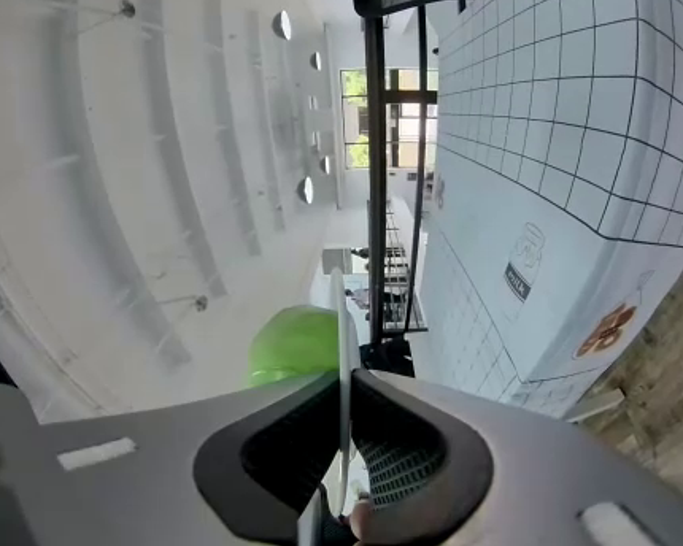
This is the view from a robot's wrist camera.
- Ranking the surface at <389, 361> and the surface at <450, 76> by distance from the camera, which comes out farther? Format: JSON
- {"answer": "surface at <389, 361>"}
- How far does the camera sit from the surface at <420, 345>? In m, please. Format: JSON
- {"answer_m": 1.08}
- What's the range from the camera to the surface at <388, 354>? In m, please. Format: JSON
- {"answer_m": 1.46}
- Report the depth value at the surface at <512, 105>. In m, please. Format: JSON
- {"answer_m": 0.33}
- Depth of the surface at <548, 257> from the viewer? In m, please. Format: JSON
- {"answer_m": 0.30}
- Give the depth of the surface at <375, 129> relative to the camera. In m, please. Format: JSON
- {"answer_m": 0.89}
